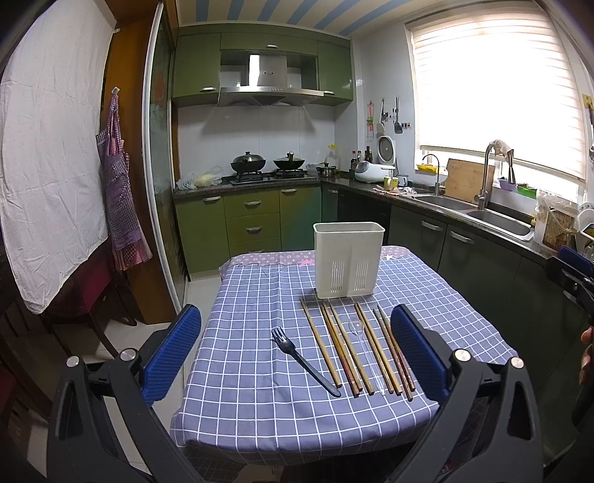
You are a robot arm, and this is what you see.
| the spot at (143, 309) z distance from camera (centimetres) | 129.0 |
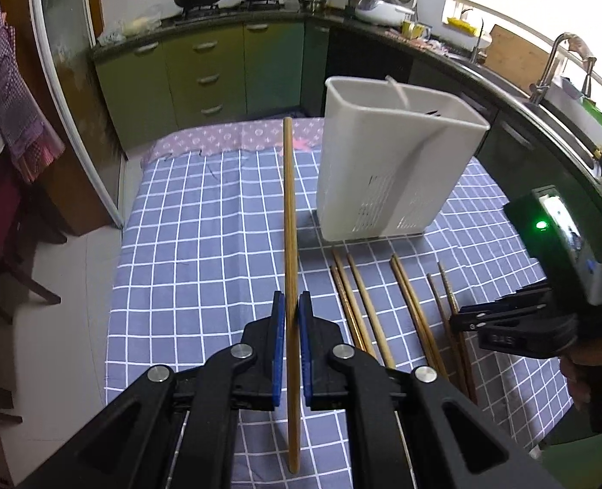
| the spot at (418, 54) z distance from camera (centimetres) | 73.4 |
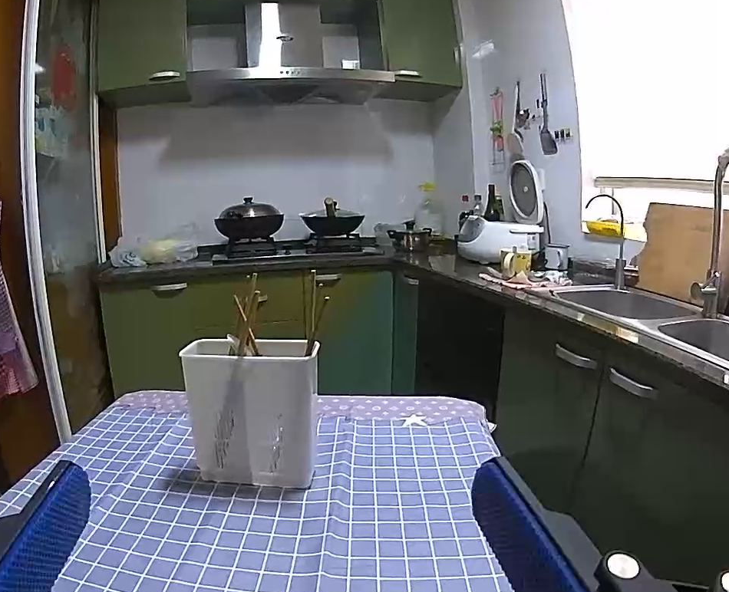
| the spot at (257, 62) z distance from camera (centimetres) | 202.3 |
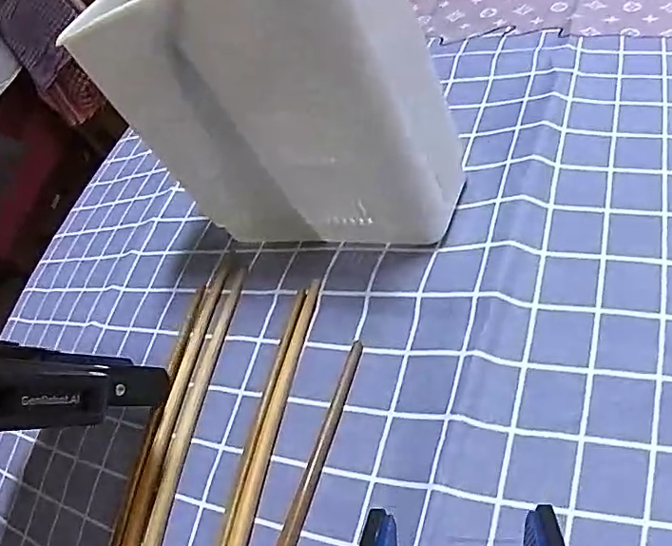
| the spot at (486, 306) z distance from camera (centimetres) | 23.6 |
